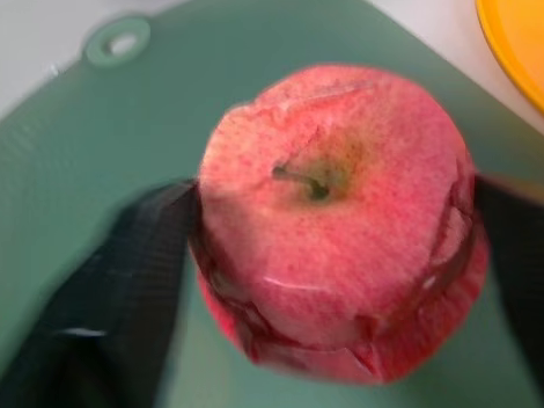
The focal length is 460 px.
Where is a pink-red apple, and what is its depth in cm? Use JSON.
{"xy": [340, 250], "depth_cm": 8.6}
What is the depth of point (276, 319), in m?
0.085
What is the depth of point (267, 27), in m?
0.220
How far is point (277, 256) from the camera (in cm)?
8.5
